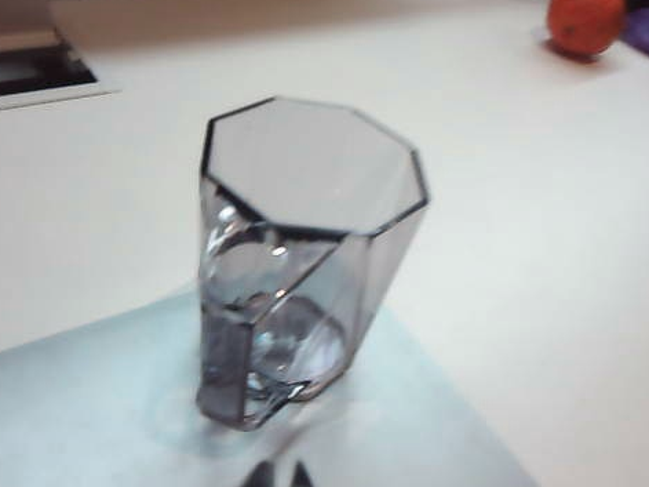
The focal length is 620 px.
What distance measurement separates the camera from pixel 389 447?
256 mm

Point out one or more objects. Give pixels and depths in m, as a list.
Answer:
- cup (305,249): 0.191 m
- orange ball (586,14): 0.609 m

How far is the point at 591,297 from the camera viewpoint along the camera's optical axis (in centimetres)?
37.6

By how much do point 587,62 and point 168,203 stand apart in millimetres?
487

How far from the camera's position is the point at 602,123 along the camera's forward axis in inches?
21.65

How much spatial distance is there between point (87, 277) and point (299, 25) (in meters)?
0.363

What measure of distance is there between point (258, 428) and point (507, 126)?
36.3 cm

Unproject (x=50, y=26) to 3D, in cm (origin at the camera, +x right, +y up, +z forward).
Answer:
(-21.7, 17.2, 50.4)

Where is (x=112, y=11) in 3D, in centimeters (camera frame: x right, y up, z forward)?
(-18.2, 20.0, 54.5)

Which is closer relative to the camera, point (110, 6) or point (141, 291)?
point (141, 291)

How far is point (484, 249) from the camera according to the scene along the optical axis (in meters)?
0.393

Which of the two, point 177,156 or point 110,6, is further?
point 110,6

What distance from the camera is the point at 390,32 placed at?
0.618 m

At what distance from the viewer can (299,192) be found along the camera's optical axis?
0.813 ft

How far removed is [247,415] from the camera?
0.821 ft

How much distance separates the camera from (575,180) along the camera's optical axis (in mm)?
472

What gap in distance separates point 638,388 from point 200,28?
44.2 cm

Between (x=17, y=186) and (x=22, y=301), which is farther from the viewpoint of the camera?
(x=17, y=186)
